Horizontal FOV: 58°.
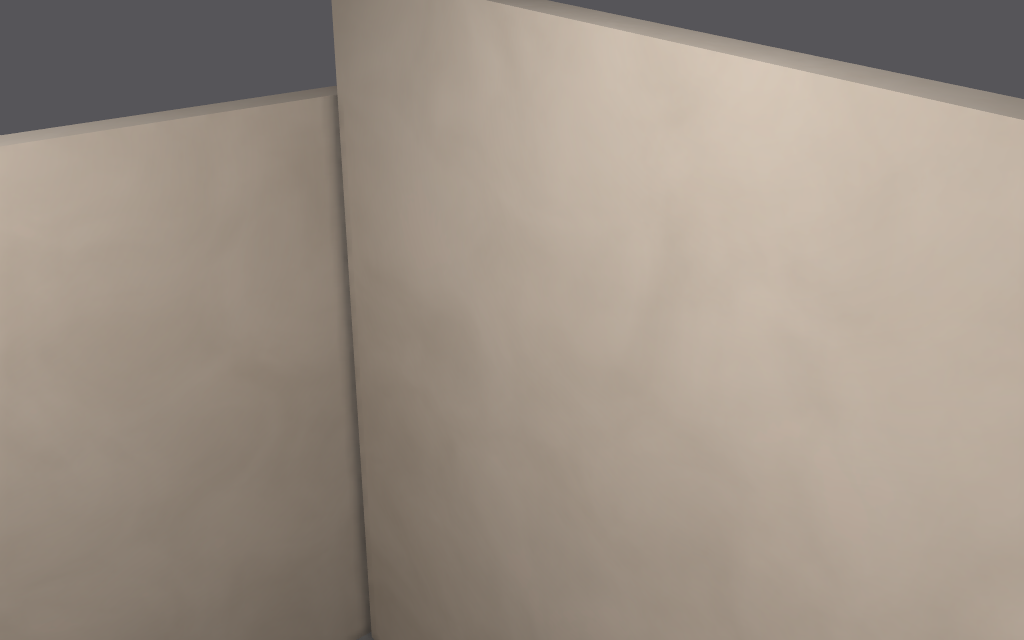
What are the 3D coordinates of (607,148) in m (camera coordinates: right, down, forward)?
(0.162, -0.291, 1.568)

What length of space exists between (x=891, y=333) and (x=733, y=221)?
0.288 metres

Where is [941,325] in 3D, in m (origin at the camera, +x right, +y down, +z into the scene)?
(0.549, 0.007, 1.183)

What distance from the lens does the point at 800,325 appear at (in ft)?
4.449

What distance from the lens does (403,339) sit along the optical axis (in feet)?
7.632

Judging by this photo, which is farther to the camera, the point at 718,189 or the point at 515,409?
the point at 515,409

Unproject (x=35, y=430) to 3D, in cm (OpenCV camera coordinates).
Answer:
(-108.1, 25.1, 209.9)

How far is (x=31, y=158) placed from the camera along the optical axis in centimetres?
188.0

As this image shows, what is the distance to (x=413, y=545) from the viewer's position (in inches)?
103.16

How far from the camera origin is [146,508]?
2.362m

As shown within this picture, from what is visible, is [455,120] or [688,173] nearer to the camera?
[688,173]

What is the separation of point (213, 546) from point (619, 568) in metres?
1.240

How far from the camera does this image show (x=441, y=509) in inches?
95.36

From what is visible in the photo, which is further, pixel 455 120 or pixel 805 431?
pixel 455 120

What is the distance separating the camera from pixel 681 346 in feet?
5.121

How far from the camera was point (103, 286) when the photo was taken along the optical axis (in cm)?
207.4

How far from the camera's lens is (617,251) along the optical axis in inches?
63.76

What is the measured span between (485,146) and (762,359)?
72.2cm

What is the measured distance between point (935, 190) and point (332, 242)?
1.618 m

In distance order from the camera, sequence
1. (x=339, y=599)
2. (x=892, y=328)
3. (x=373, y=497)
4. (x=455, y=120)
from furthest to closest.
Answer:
(x=339, y=599), (x=373, y=497), (x=455, y=120), (x=892, y=328)

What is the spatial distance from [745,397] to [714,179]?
35.2 centimetres

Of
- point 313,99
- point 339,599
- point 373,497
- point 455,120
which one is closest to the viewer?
point 455,120

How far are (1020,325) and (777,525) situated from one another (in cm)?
54.5
